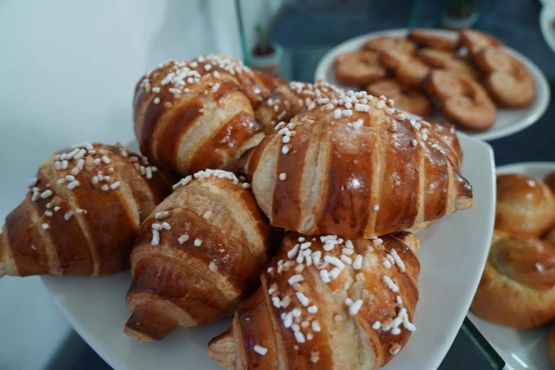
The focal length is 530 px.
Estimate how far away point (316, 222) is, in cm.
31.6
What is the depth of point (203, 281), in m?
0.325
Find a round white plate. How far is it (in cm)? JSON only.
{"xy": [504, 115], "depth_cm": 56.2}
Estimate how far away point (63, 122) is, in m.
0.428
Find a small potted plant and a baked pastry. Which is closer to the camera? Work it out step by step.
Small potted plant: at (265, 54), depth ≈ 66.6 cm
Baked pastry: at (354, 171), depth ≈ 30.8 cm
Depths: 30.8 < 66.6
Closer to the camera: baked pastry
